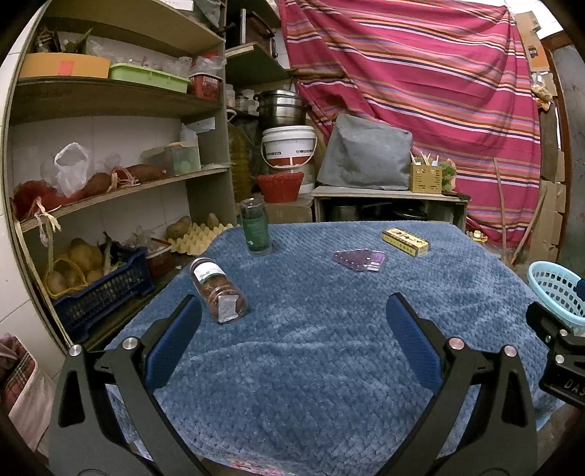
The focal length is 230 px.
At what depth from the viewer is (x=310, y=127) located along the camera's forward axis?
1.12 m

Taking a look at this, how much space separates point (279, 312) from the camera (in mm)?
319

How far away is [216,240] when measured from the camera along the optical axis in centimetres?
62.7

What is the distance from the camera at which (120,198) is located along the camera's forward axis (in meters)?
0.64

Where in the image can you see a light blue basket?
(558, 291)

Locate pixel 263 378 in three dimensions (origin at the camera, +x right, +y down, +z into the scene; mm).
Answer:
(-32, 154, 204)

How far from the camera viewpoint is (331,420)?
0.491 ft

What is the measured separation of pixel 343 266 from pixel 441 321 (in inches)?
8.92

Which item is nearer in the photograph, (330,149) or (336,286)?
(336,286)

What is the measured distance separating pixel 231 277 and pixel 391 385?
0.34m

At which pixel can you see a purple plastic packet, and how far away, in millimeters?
[359,259], 435 millimeters

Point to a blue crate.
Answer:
(102,293)

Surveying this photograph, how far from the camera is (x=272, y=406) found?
169mm

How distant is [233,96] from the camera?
44.57 inches

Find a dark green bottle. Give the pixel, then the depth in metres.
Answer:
(255, 226), 0.487 metres

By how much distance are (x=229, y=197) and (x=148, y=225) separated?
14.88 inches

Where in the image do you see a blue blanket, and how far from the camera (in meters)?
[311, 348], 0.243 meters

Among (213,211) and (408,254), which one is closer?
(408,254)

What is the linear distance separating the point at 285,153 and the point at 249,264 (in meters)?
0.81

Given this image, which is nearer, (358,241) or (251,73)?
(358,241)

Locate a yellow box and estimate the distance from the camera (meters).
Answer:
(405,241), 0.477 meters

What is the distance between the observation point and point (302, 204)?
0.95 meters

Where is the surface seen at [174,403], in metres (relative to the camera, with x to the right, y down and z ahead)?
(-0.123, 0.178, 0.161)
